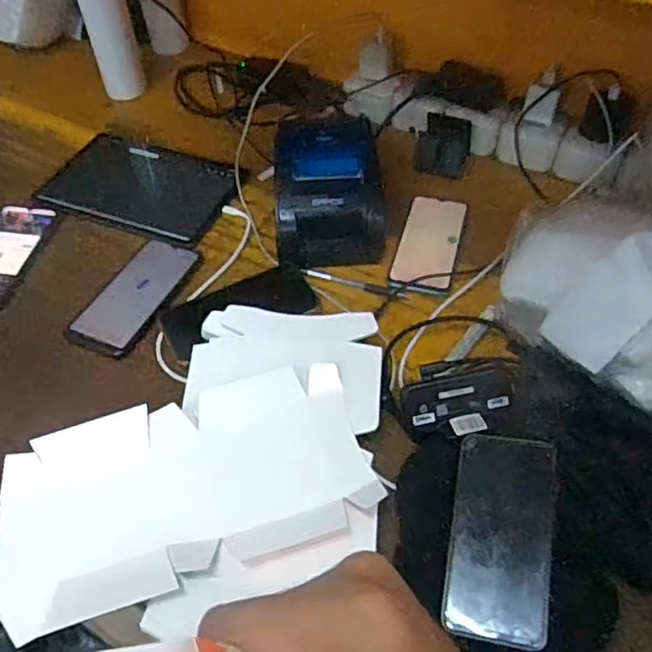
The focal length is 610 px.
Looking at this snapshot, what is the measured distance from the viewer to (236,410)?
0.58 metres

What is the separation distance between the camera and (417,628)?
200 millimetres

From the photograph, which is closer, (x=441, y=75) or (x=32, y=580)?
(x=32, y=580)

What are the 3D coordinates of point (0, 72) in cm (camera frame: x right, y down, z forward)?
(-52.6, -40.9, 100.1)

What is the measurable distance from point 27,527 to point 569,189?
2.298 ft

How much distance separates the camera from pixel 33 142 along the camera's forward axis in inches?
36.09

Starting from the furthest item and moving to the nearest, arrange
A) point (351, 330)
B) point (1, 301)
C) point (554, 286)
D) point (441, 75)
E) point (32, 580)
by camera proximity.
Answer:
point (441, 75)
point (1, 301)
point (351, 330)
point (554, 286)
point (32, 580)

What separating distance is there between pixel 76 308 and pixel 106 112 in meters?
0.42

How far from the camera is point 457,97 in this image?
0.82 m

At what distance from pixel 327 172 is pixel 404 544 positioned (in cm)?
41.5

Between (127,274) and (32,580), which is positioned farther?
(127,274)

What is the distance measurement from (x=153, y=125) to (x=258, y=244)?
330mm

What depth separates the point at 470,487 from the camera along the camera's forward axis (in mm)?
506

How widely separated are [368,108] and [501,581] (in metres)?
0.66

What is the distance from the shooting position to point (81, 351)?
2.129ft

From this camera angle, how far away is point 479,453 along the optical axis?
1.691ft

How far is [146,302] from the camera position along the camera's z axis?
26.76 inches

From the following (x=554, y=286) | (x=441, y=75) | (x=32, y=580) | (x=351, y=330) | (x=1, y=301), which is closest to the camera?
(x=32, y=580)

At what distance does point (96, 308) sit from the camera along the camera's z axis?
0.68 m

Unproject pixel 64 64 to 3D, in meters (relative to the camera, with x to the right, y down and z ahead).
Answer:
(-0.435, -0.435, 1.029)

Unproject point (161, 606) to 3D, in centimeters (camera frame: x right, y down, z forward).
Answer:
(-12.8, 21.9, 47.4)

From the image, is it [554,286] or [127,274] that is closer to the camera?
[554,286]

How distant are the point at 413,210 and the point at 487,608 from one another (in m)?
0.48
